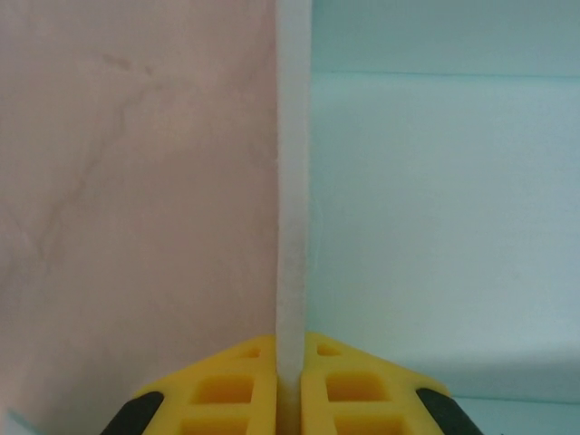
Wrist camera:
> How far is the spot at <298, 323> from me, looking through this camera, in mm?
The depth is 67 millimeters.
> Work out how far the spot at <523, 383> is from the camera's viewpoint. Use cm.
Looks like 10.5 centimeters.
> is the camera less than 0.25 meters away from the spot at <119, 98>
Yes.
